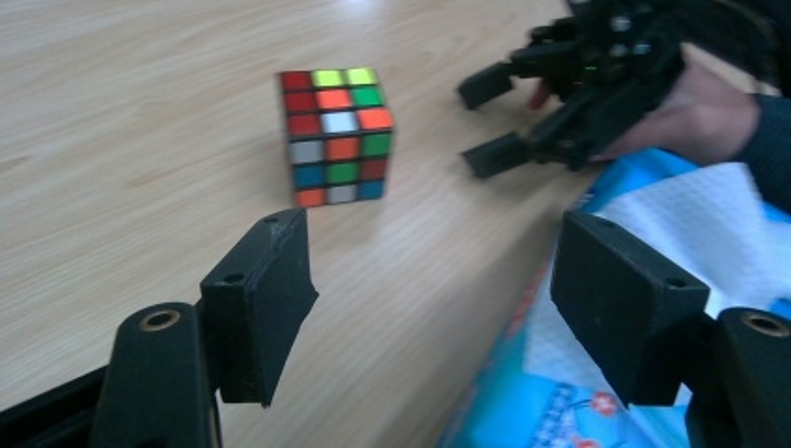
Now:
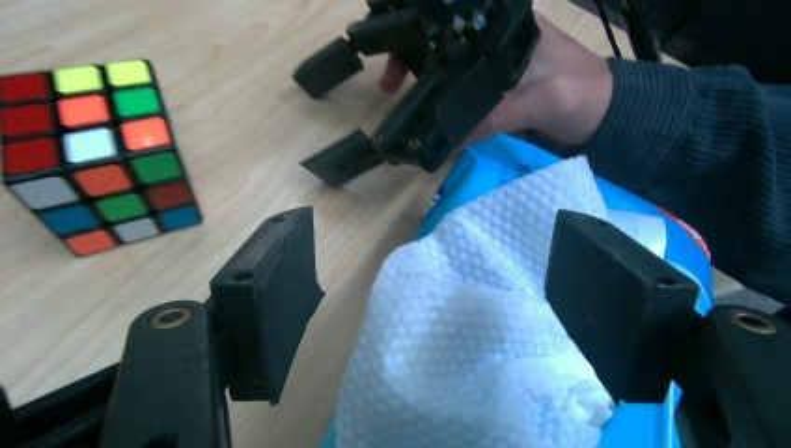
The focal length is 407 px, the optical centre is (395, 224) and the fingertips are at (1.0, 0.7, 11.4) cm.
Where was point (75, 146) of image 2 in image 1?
[329, 122]
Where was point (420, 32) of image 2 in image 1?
[574, 60]
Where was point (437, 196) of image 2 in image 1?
[589, 195]
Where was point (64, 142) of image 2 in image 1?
[322, 119]
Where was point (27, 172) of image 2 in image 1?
[302, 135]
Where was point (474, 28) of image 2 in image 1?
[634, 54]
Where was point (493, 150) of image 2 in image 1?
[646, 159]
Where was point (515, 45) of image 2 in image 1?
[663, 74]
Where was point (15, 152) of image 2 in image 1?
[296, 121]
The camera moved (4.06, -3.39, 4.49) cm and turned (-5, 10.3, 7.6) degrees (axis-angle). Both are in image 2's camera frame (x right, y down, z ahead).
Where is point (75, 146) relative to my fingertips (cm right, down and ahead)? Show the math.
Same point in image 1: (329, 122)
Lens distortion: small
Without the rotation = (329, 122) rotated by (5, -10.3, -7.6) degrees = (231, 93)
Disparity in x = 231 - 75 = 156 px
Pixels from centre = 231 - 395 = -164 px
Depth = (focal length * move right - pixels from centre * move ahead) / disparity = (407 * 4.06 - (-164) * 4.49) / 156 = (1652.42 - (-736.36)) / 156 = 2388.78 / 156 = 15.3 cm
Right of the camera ~ -12.2 cm
Down from the camera ~ -3.0 cm
Offset = (right, down, depth) - fingertips = (-12.2, -3.0, 15.3) - (1.0, 0.7, 11.4) = (-13.2, -3.7, 3.9) cm
Between the fingers? no
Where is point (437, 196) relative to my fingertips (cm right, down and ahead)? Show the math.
Same point in image 1: (589, 195)
Lens distortion: small
Without the rotation = (589, 195) rotated by (5, -10.3, -7.6) degrees = (500, 143)
Disparity in x = 500 - 437 = 63 px
Pixels from centre = 500 - 395 = 105 px
Depth = (focal length * move right - pixels from centre * move ahead) / disparity = (407 * 4.06 - 105 * 4.49) / 63 = (1652.42 - 471.45) / 63 = 1180.97 / 63 = 18.7 cm
Right of the camera = (x - centre x) * depth / focal length = (437 - 395) * 18.7 / 407 = 1.9 cm
Down from the camera = (y - centre y) * depth / focal length = (196 - 224) * 18.7 / 407 = -1.3 cm
Offset = (right, down, depth) - fingertips = (1.9, -1.3, 18.7) - (1.0, 0.7, 11.4) = (0.9, -2.0, 7.3) cm
Between the fingers? no
